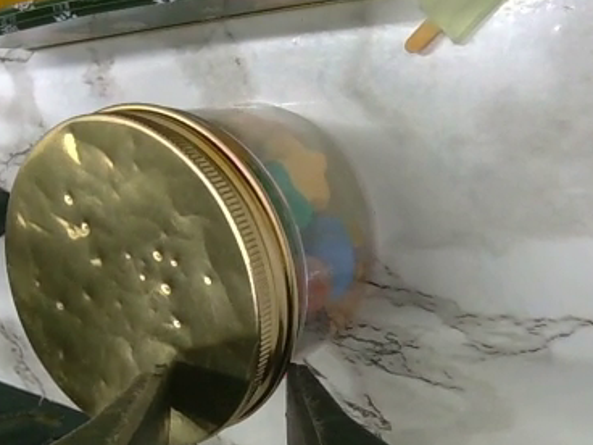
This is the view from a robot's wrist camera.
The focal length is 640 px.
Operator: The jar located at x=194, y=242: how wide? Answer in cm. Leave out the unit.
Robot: 10.0
